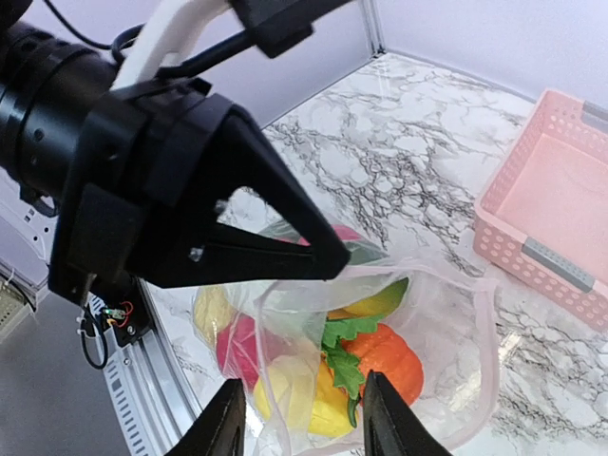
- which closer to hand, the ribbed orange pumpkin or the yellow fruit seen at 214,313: the ribbed orange pumpkin
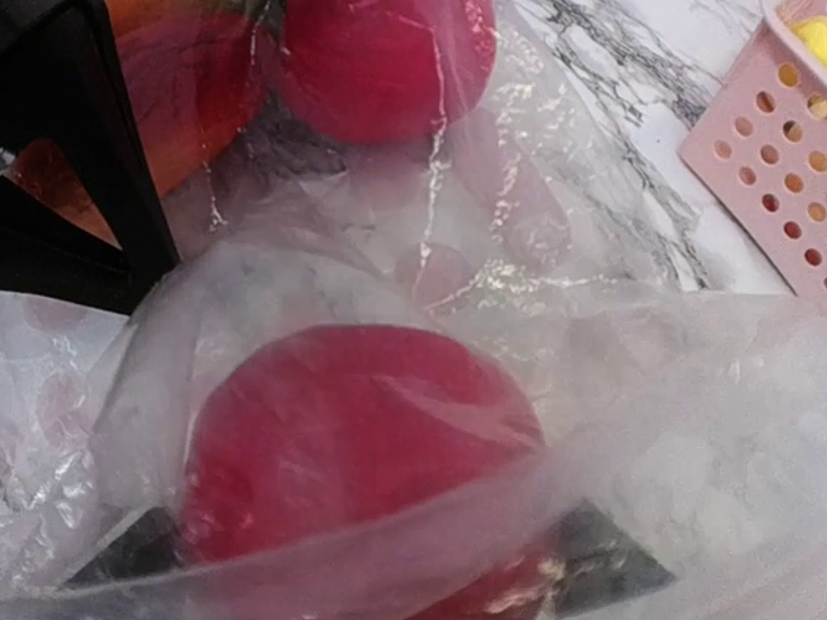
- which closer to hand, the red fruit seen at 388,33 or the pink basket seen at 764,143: the red fruit
